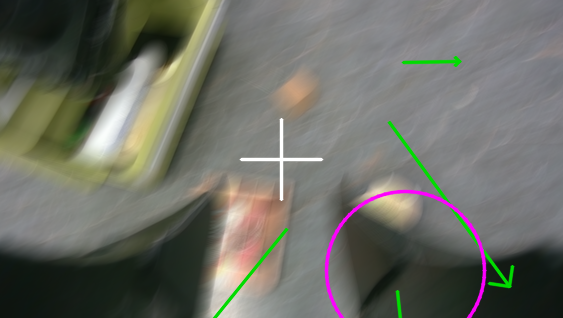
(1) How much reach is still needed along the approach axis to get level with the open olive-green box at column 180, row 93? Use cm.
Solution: 17 centimeters
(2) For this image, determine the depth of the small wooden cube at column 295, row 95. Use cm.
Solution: 32 centimeters
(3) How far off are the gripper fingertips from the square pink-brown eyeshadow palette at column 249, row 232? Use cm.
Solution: 16 centimeters
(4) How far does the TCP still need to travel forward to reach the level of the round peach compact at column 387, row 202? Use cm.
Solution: 6 centimeters
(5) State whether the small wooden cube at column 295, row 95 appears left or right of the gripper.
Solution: right
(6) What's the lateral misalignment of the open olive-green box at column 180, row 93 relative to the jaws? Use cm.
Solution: left: 11 centimeters
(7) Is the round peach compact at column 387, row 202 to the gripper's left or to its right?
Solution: right
